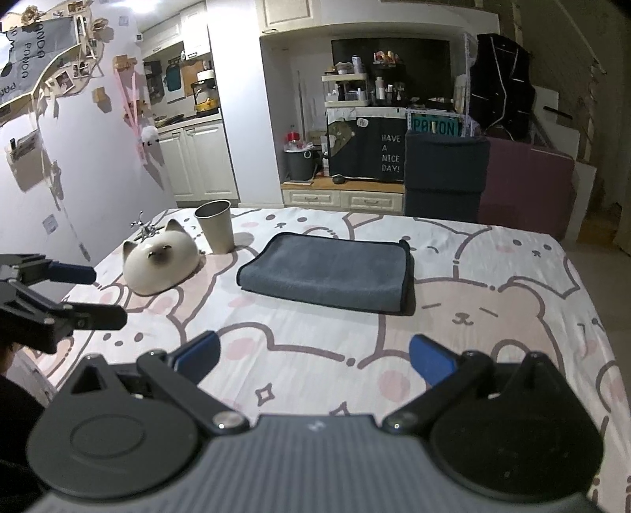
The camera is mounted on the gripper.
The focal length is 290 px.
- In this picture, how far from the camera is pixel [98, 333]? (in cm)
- approximately 45.3 cm
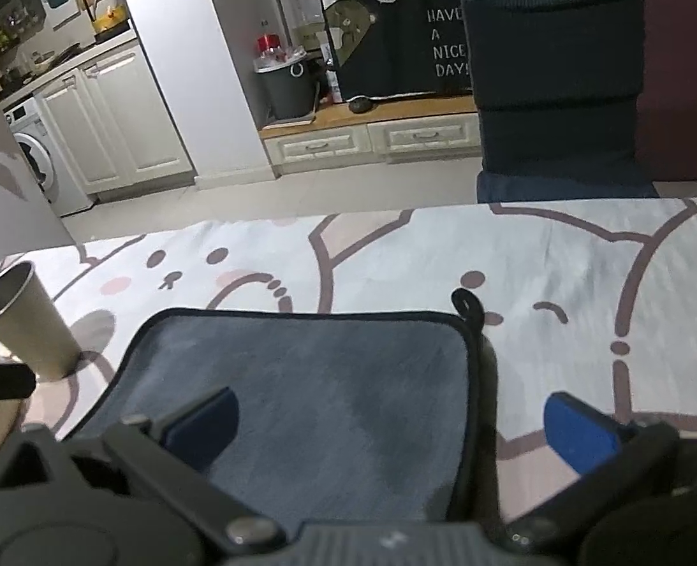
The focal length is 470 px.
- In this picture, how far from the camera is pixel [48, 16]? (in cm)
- approximately 225.3 cm
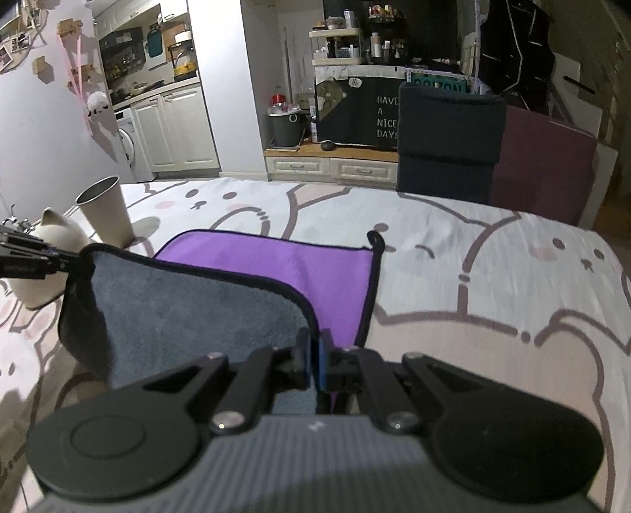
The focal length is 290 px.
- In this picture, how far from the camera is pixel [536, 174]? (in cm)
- approximately 127.1 cm
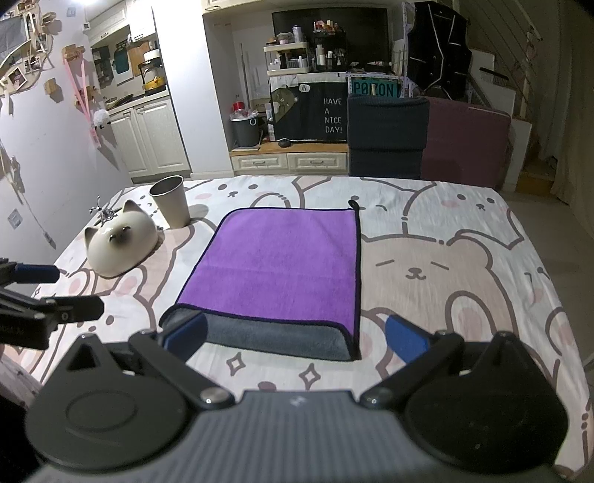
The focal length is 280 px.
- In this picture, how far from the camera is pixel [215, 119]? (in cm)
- approximately 202.1 cm
